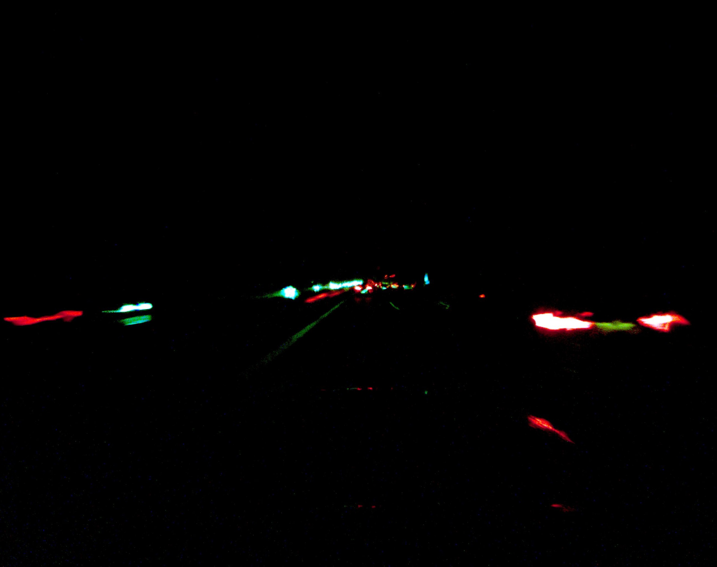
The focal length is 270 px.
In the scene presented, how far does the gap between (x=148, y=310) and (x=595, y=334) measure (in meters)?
31.0

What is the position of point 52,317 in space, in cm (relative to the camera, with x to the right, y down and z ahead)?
(-1551, 177, 1339)

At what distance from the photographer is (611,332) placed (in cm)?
246

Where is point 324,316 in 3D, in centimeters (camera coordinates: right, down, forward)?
(-185, 162, 1273)

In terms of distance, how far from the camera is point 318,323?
1068 cm

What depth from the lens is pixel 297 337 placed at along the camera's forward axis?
7852 mm

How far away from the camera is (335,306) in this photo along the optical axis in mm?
18638

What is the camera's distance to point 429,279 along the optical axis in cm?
6521

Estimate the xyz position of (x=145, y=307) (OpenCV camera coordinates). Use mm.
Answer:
(-19786, 2301, 24399)

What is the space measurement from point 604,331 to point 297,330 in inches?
294

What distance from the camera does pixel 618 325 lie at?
2.45m

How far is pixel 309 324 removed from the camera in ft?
33.4

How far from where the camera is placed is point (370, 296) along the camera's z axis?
97.4 feet

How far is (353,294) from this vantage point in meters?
29.7
